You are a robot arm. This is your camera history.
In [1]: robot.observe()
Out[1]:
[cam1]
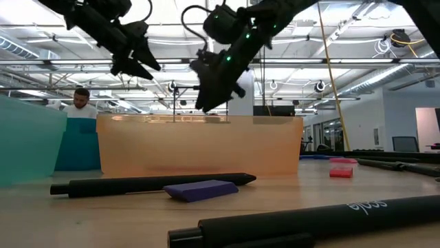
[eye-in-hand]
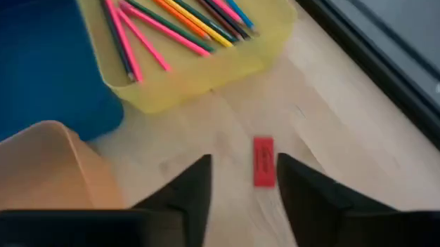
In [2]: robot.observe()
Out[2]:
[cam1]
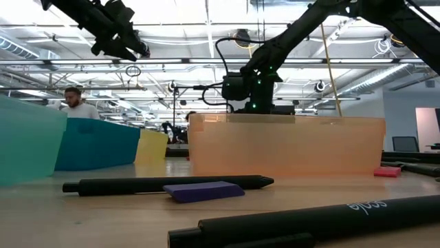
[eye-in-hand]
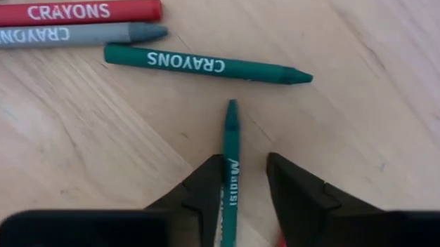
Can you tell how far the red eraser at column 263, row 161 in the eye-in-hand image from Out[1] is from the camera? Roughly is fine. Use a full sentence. The red eraser at column 263, row 161 in the eye-in-hand image from Out[1] sits about 9 inches away.
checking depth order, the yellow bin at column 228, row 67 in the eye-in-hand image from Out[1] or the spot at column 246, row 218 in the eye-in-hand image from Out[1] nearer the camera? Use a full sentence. That's the spot at column 246, row 218 in the eye-in-hand image from Out[1].
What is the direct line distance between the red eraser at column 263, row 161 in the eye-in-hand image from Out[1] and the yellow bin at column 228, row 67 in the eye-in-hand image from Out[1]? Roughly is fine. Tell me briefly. About 4 inches, straight-line.
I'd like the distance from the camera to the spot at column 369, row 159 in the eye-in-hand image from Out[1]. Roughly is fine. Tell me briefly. 9 inches, roughly.
